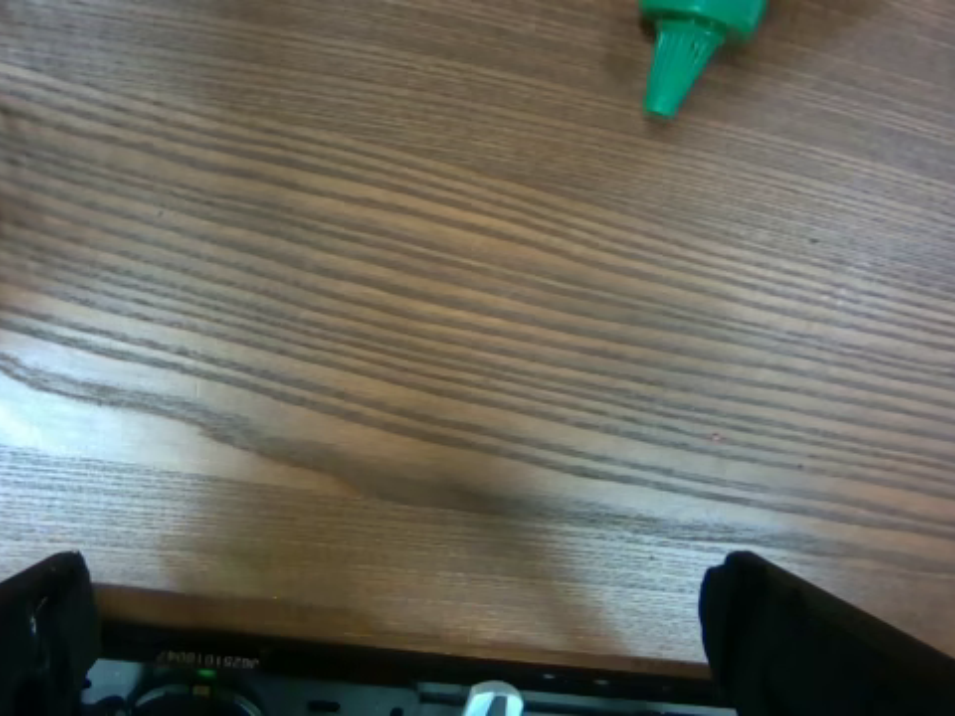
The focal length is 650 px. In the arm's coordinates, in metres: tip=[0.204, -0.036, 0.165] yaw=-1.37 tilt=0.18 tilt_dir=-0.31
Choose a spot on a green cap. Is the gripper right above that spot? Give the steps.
Green cap: at (685, 58)
Spot straight below the gripper: (367, 312)
Gap right in the picture ≈ 0.113 m
Gap up in the picture ≈ 0.096 m
Picture right, in the arm's axes = (cos(yaw), sin(yaw)) = (cos(-1.37), sin(-1.37)) = (0.199, -0.980)
Picture up, in the arm's axes = (-sin(yaw), cos(yaw)) = (0.980, 0.199)
Move = gap right · picture right + gap up · picture up = 0.113 · (0.199, -0.980) + 0.096 · (0.980, 0.199) = (0.117, -0.092) m
Target = tip + move = (0.204, -0.036) + (0.117, -0.092) = (0.321, -0.128) m
Length of the move = √(0.117² + (-0.092)²) = 0.149 m
Lined up (within 0.02 m)? 0.149 ≥ 0.02, so no
